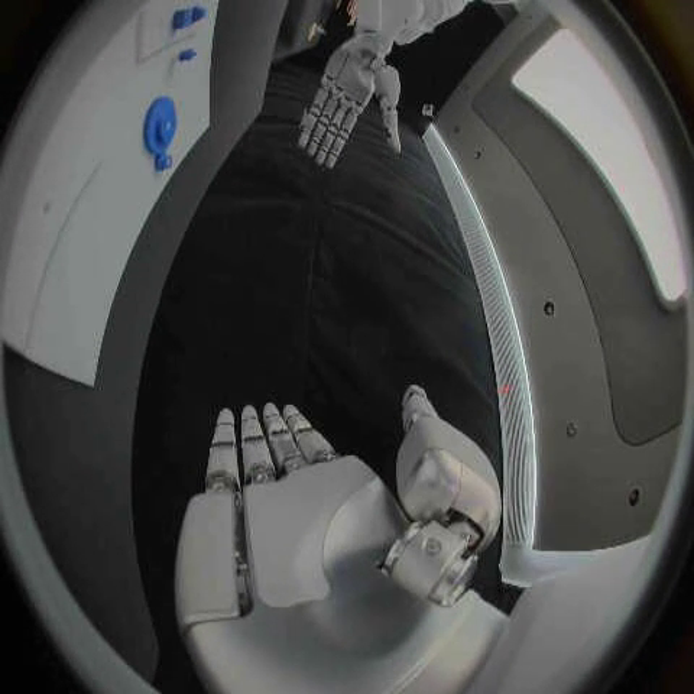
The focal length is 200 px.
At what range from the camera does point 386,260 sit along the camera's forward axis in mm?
922

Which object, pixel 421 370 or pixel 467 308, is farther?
pixel 467 308

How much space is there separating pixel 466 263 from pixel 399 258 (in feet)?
2.32

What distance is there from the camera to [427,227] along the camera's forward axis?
1187 millimetres

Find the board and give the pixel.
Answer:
(87, 217)

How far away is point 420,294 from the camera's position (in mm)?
945

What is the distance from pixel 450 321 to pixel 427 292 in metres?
0.19

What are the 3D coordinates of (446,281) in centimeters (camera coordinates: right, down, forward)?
(65.2, -32.2, 108.6)

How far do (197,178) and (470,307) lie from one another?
1.44 metres

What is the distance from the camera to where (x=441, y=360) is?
2.845ft

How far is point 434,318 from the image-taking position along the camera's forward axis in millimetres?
932

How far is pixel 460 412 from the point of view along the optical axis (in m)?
0.82

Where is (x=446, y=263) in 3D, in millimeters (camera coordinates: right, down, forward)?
(703, -442, 1155)

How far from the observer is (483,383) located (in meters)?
0.96

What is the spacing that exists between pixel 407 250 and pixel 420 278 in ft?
0.50

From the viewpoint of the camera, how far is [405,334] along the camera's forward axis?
824 mm
